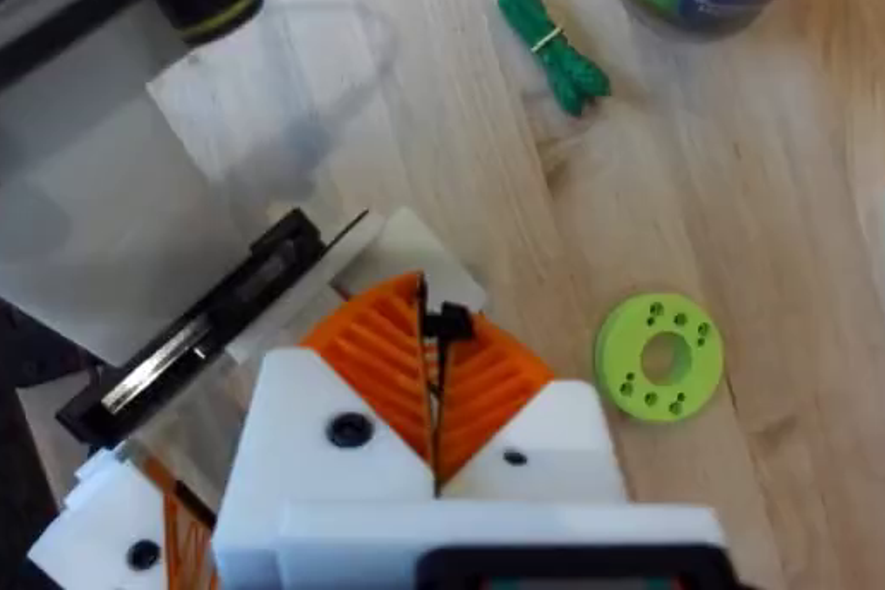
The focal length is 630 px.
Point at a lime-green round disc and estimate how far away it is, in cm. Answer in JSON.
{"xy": [666, 400], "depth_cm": 42.3}
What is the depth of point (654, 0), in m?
0.411
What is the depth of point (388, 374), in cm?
16.7
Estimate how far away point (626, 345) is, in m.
0.420
